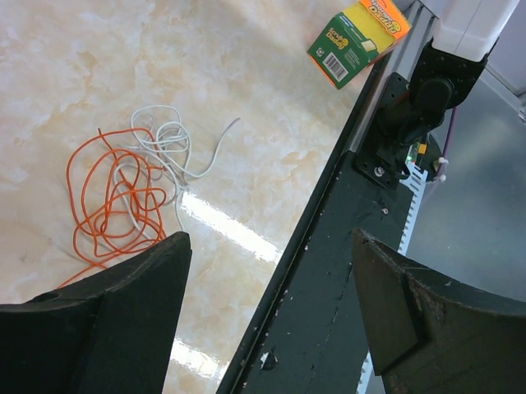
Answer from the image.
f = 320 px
distance gripper fingertips→the barcode near column 331, row 61 in inches? Just the number. 14
Right or left: which way to slide the gripper toward the box near column 362, row 33? right
What distance along the pointing axis separates the jaws from the box near column 362, row 33 in inches? Just the number. 13
